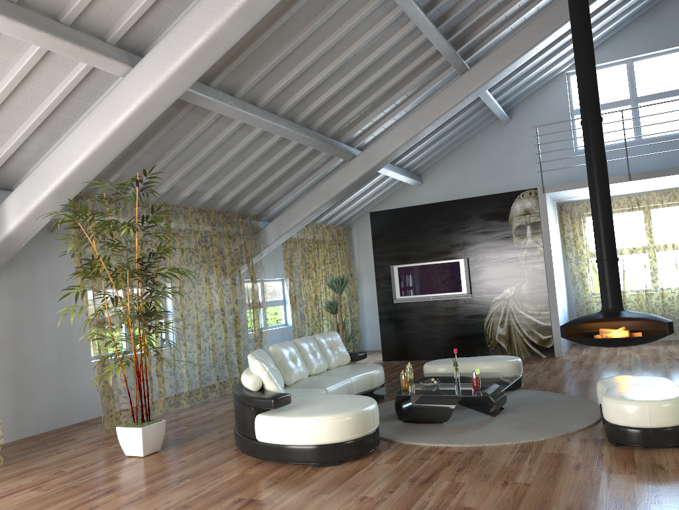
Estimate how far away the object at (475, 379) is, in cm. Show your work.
Endpoints: (476, 368), (476, 390)
Physical span ≈ 19.6 cm
Span in the image = 390 − 368 = 22 px
Focal length ≈ 590 px
Distance = focal length × physical span ÷ span in the image = 590 × 19.6 ÷ 22 = 525.6 cm
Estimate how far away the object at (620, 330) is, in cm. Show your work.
Endpoints: (599, 334), (629, 331)
Physical span ≈ 34.5 cm
Span in the image = √((629 − 599)² + (334 − 331)²) = 30 px
Distance = focal length × physical span ÷ span in the image = 590 × 34.5 ÷ 30 = 678.5 cm
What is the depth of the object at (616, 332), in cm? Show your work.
Endpoints: (607, 335), (628, 333)
Physical span ≈ 24.5 cm
Span in the image = √((628 − 607)² + (335 − 333)²) = 21 px
Distance = focal length × physical span ÷ span in the image = 590 × 24.5 ÷ 21 = 688.3 cm
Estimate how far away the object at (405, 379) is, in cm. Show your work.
Endpoints: (403, 370), (405, 390)
Physical span ≈ 19.3 cm
Span in the image = √((405 − 403)² + (390 − 370)²) = 20 px
Distance = focal length × physical span ÷ span in the image = 590 × 19.3 ÷ 20 = 569.4 cm
